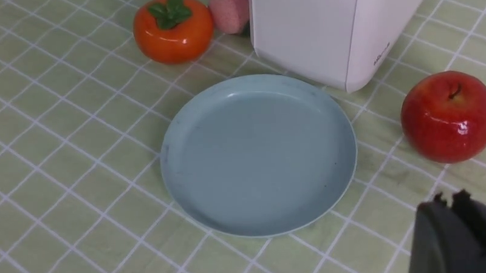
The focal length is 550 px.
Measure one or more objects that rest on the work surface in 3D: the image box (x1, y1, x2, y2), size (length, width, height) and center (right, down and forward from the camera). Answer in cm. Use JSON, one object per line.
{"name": "blue-gray plate", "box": [160, 75, 357, 237], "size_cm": [18.3, 17.3, 1.6], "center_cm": [1.5, 1.3, 54.4]}

